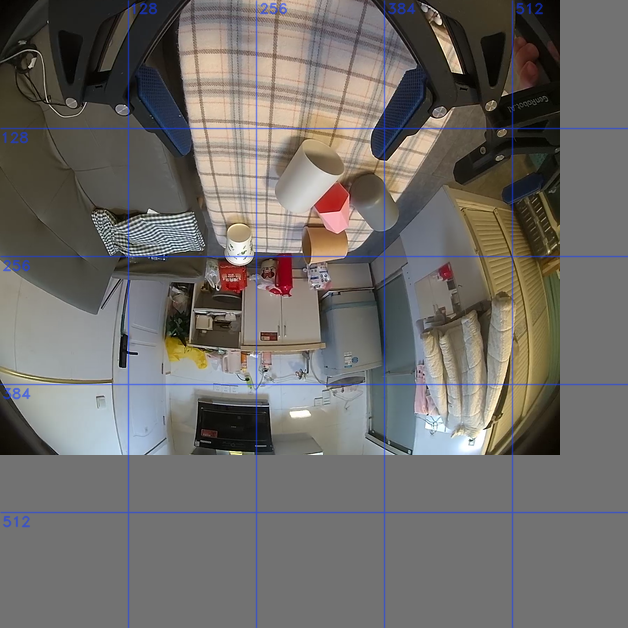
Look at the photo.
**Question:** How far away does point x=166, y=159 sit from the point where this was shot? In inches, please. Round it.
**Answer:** ~23 inches

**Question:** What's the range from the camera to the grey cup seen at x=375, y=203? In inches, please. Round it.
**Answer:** ~13 inches

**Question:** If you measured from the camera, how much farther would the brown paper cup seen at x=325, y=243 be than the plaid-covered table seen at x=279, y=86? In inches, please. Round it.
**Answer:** ~9 inches

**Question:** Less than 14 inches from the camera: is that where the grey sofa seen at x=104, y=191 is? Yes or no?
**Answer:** no

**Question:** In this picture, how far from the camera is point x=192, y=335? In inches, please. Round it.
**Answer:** ~67 inches

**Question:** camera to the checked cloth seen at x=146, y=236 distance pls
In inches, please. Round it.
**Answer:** ~32 inches

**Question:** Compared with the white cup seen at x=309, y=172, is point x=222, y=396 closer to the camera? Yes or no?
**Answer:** no

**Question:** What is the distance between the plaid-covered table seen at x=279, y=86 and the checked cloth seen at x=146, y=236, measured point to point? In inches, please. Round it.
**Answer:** ~34 inches

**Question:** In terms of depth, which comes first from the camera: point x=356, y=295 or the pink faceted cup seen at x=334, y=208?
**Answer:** the pink faceted cup seen at x=334, y=208

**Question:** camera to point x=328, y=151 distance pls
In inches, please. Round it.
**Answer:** ~12 inches

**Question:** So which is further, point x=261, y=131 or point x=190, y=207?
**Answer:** point x=190, y=207

